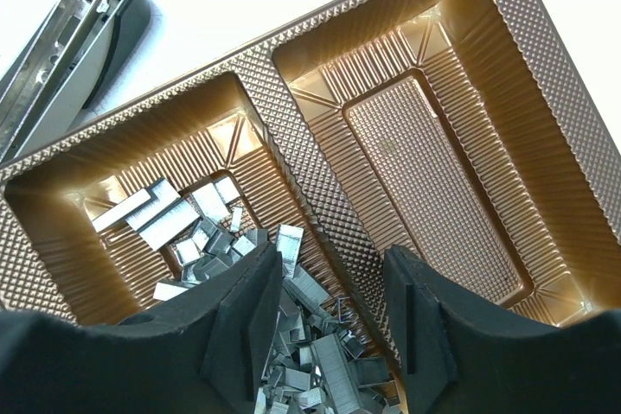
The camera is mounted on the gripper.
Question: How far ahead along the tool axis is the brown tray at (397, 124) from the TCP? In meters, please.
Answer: The brown tray at (397, 124) is 0.082 m ahead.

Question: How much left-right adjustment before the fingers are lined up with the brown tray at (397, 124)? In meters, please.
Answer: 0.034 m right, roughly.

